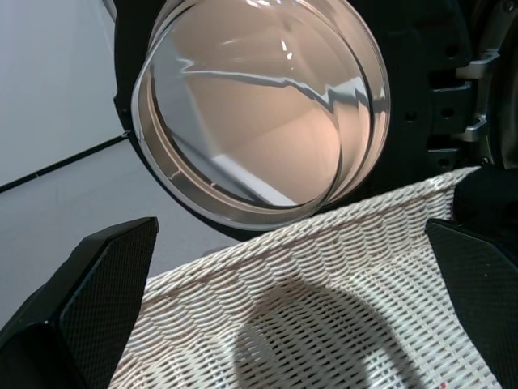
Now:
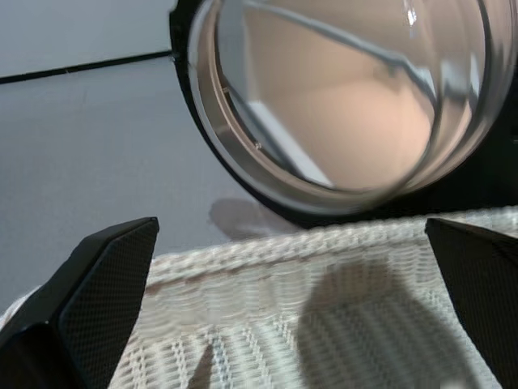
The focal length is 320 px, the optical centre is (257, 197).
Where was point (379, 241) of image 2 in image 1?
[321, 226]
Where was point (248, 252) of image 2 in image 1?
[213, 259]
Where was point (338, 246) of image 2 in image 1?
[287, 239]
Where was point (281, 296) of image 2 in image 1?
[252, 293]
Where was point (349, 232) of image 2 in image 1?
[295, 225]
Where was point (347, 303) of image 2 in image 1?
[313, 287]
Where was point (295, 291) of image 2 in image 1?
[264, 286]
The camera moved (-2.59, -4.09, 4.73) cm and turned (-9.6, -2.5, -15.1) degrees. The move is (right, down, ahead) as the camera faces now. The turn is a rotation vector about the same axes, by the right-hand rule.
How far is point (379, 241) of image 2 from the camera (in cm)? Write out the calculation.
Same point in image 1: (321, 226)
Lens distortion: small
Without the rotation = (321, 226) rotated by (9.6, 2.5, 15.1) degrees = (332, 190)
Shift in y = 190 − 241 = -51 px
Pixels from centre = 190 − 197 = -7 px
Depth = (focal length × move down − pixels from centre × move ahead) / shift = (320 × (-4.09) − (-7) × 4.73) / (-51) = (-1308.8 − (-33.11)) / (-51) = -1275.69 / (-51) = 25.0 cm
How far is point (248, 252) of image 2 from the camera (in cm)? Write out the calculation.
Same point in image 1: (213, 259)
Lens distortion: small
Without the rotation = (213, 259) rotated by (9.6, 2.5, 15.1) degrees = (220, 194)
Shift in y = 194 − 252 = -58 px
Pixels from centre = 194 − 197 = -3 px
Depth = (focal length × move down − pixels from centre × move ahead) / shift = (320 × (-4.09) − (-3) × 4.73) / (-58) = (-1308.8 − (-14.19)) / (-58) = -1294.61 / (-58) = 22.3 cm
